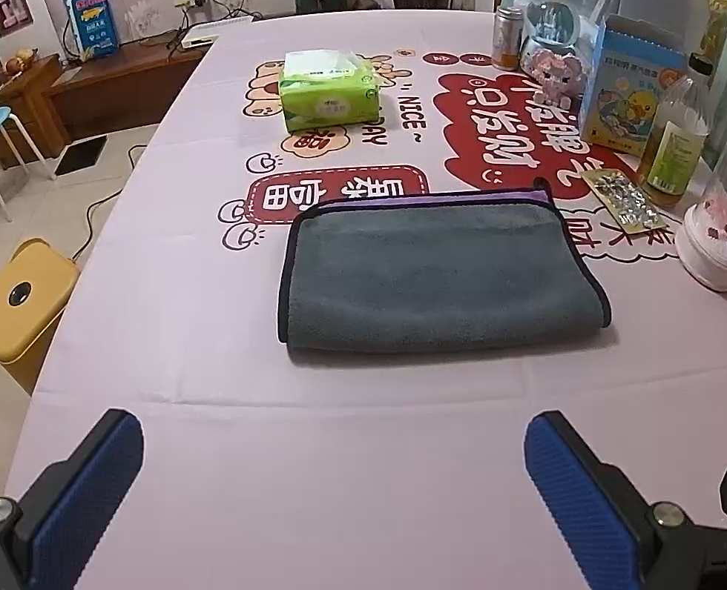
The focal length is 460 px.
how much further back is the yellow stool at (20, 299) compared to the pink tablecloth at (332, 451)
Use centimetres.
Approximately 49.9 cm
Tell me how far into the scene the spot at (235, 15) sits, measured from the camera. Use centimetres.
Approximately 198.6 cm
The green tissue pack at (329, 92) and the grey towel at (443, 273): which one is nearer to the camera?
The grey towel
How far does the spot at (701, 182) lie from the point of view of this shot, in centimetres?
Approximately 53.5 cm
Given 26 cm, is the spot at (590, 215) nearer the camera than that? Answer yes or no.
No
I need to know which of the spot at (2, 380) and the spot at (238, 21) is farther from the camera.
The spot at (238, 21)
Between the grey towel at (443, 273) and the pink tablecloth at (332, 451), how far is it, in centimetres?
Approximately 19.7 cm
